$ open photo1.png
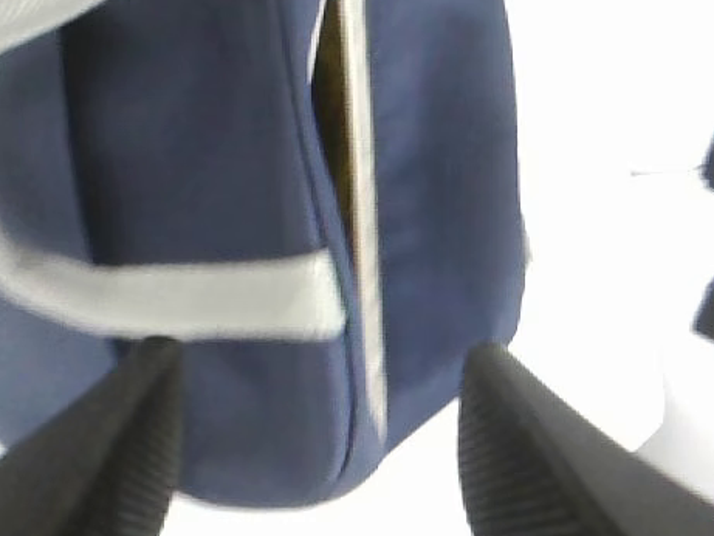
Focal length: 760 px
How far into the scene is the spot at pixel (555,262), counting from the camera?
~649 mm
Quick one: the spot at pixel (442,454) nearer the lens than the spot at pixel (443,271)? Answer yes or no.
No
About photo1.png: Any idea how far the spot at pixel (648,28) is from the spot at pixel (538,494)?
~788 mm
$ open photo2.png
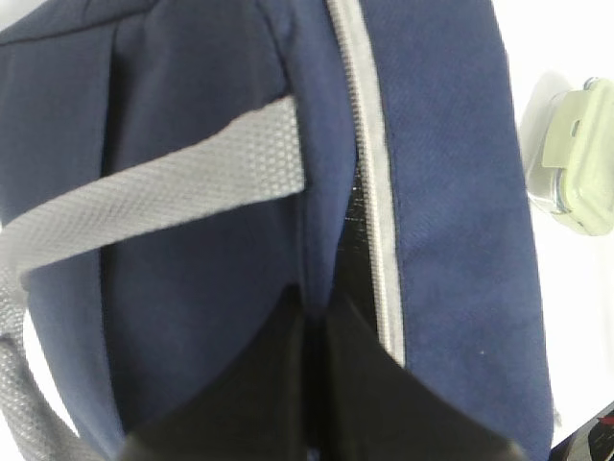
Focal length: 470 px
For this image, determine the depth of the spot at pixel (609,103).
~453 mm
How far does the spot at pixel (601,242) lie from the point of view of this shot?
~542 mm
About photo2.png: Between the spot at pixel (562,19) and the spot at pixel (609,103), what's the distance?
~105 mm
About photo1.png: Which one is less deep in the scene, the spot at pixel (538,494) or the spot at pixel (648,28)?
The spot at pixel (538,494)
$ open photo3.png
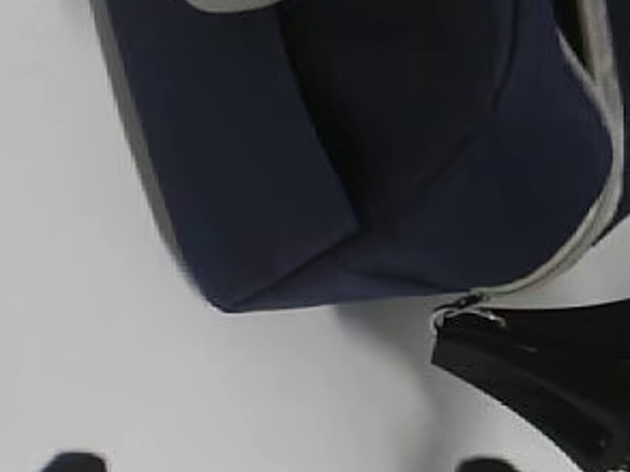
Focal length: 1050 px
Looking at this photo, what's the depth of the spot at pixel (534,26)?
~254 mm
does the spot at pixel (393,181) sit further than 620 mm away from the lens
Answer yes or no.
No
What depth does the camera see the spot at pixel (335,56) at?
~305 mm
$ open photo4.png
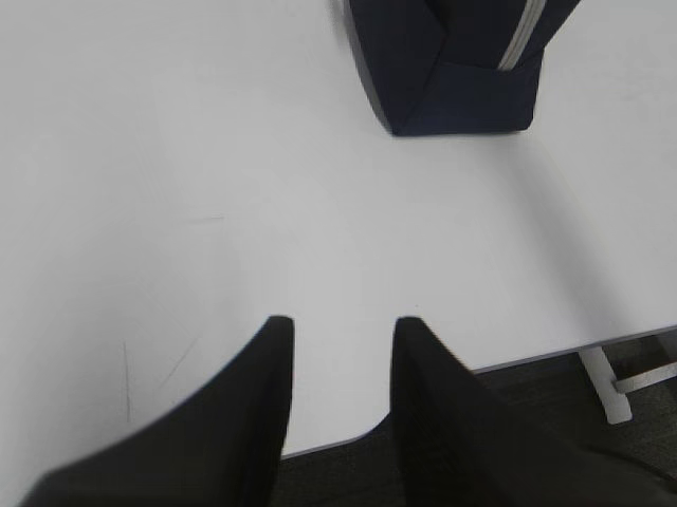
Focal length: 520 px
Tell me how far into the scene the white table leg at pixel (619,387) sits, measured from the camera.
~1145 mm
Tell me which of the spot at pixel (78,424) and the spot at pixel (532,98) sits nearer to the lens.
The spot at pixel (78,424)
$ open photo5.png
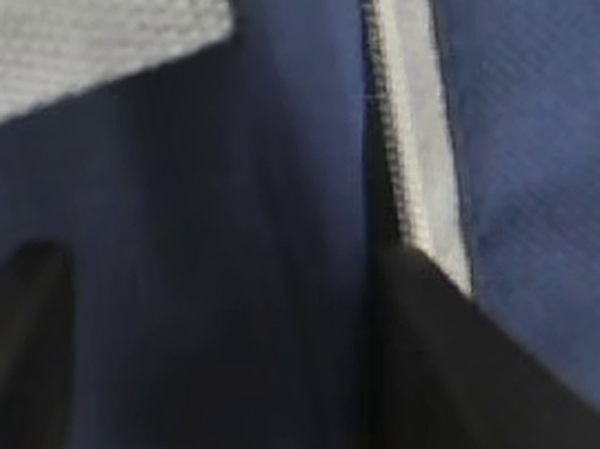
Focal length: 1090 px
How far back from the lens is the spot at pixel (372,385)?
~117 mm
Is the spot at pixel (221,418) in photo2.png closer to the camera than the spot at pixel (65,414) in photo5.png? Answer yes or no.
Yes
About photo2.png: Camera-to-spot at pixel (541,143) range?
~477 mm
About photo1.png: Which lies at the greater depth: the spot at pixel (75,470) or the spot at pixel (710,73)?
The spot at pixel (710,73)
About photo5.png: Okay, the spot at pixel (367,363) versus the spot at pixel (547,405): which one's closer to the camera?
The spot at pixel (547,405)
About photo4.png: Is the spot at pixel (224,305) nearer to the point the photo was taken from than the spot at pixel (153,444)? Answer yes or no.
No
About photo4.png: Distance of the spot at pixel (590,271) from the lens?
~409 mm
